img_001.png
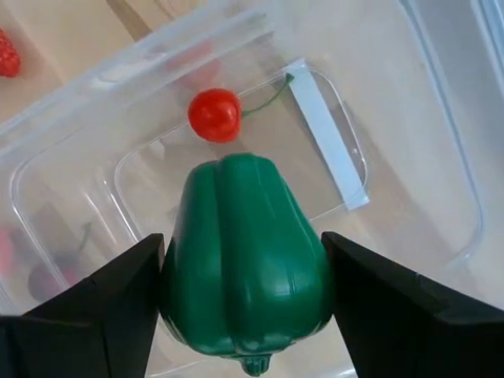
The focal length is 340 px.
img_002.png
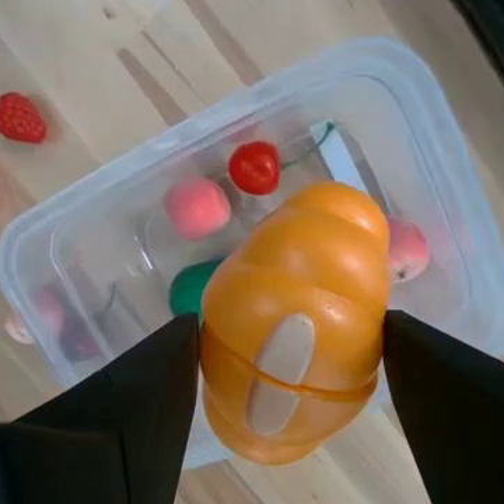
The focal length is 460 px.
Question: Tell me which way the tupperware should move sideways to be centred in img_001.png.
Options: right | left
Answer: left

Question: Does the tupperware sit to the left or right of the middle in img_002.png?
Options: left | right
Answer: right

